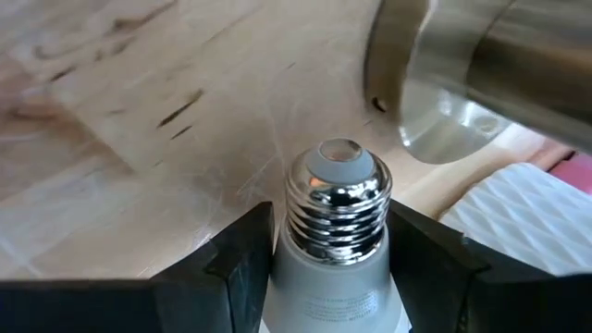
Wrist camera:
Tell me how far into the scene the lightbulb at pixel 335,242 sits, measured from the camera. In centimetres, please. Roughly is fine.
8 cm.
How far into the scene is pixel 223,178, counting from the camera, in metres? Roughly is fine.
Maybe 0.10 m.
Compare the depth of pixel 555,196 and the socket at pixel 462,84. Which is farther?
Farther: pixel 555,196
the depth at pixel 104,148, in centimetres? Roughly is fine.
About 7 cm.
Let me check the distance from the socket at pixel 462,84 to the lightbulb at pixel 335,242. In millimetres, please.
Roughly 72 mm in a straight line.
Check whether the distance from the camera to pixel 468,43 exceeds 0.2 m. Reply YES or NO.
NO.
